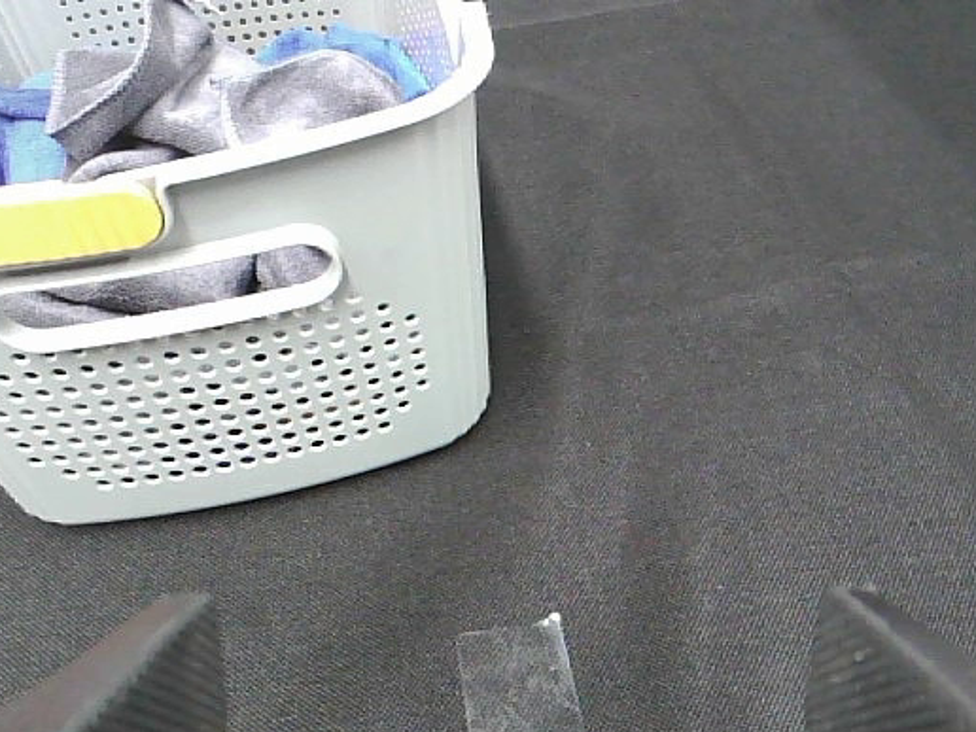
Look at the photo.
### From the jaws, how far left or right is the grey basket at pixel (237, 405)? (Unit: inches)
Around 4.3 inches to the left.

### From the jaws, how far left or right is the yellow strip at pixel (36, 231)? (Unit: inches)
Around 5.7 inches to the left.

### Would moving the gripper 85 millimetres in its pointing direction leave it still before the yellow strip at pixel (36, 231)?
Yes

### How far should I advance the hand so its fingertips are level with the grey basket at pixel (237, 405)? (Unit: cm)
The grey basket at pixel (237, 405): 25.8 centimetres.

